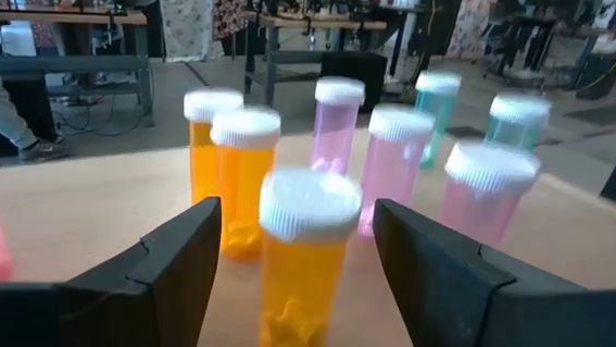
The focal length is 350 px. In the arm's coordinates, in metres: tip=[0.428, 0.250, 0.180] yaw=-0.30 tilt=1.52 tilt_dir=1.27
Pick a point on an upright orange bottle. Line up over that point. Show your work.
Upright orange bottle: at (301, 255)
Going straight down, the gripper lands at: (305, 215)
Gap right in the image ≈ -0.003 m
Gap up in the image ≈ -0.024 m
Image right, in the arm's axes = (cos(yaw), sin(yaw)) = (cos(-0.30), sin(-0.30)) = (0.955, -0.296)
Image up, in the arm's axes = (-sin(yaw), cos(yaw)) = (0.296, 0.955)
Move = gap right · image right + gap up · image up = -0.003 · (0.955, -0.296) + (-0.024) · (0.296, 0.955) = (-0.010, -0.022) m
New position = tip + move = (0.428, 0.250) + (-0.010, -0.022) = (0.418, 0.228) m
Distance to move = √((-0.010)² + (-0.022)²) = 0.024 m
Already lined up (within 0.02 m)? 0.024 ≥ 0.02, so no
